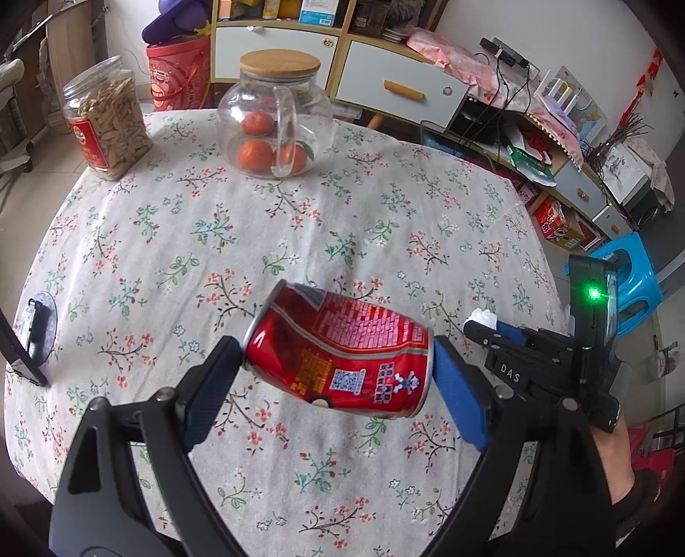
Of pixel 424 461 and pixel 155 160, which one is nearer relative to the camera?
pixel 424 461

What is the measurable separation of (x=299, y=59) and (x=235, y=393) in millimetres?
309

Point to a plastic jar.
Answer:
(107, 120)

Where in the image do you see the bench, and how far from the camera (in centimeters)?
(214, 240), 22.7 centimeters

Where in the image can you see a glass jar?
[274,116]

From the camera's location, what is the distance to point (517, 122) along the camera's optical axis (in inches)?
28.81

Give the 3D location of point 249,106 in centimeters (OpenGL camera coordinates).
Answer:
(-8.0, 15.7, -20.9)

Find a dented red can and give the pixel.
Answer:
(343, 349)

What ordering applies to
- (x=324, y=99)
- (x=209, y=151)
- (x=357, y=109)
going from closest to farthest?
(x=324, y=99)
(x=209, y=151)
(x=357, y=109)

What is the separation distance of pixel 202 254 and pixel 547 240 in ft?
4.478

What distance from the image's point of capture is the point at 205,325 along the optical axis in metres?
0.189

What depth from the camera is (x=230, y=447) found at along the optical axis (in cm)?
14.8

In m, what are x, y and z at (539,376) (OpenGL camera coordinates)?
(0.137, -0.071, -0.123)

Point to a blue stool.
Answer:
(629, 279)

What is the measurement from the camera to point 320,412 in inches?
6.98

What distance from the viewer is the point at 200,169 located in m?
0.265

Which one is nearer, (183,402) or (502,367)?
(183,402)

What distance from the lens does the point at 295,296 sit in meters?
0.115

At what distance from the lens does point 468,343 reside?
0.238 metres

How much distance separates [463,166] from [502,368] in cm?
36.6

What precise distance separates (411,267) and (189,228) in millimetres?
228

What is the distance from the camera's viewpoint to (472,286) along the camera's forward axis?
27.5 cm
